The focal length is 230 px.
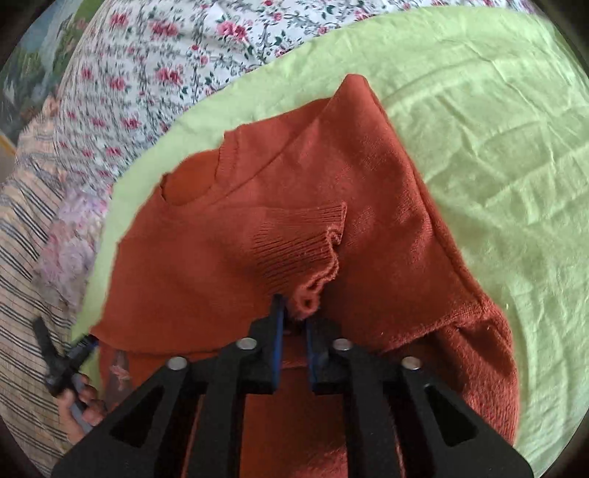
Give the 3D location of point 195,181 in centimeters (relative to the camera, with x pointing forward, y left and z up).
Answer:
(25.2, 11.8, 7.4)

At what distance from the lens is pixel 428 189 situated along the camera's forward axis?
118 millimetres

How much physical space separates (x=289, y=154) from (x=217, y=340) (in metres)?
0.168

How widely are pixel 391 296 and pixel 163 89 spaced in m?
0.479

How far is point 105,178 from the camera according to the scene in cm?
51.0

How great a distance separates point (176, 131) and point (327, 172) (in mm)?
359

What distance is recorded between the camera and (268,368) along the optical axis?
68 millimetres

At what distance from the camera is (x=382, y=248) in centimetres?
11.0

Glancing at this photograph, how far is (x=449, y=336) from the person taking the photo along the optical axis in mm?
70

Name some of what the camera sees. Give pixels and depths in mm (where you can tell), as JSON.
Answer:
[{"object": "green cloth", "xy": [496, 165]}, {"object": "striped fabric", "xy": [26, 239]}, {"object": "ribbed cuff", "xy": [305, 249], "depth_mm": 129}, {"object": "sweater", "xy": [294, 205], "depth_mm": 169}]

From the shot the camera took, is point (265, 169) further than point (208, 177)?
No

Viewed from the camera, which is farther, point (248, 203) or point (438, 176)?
point (248, 203)

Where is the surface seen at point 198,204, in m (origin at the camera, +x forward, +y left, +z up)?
(0.248, 0.110, 0.044)

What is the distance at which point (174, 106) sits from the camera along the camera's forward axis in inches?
13.57

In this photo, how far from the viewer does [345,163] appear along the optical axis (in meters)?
0.154

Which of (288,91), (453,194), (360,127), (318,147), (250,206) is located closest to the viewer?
(453,194)

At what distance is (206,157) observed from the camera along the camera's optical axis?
243 mm

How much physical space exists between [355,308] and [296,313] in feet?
0.097
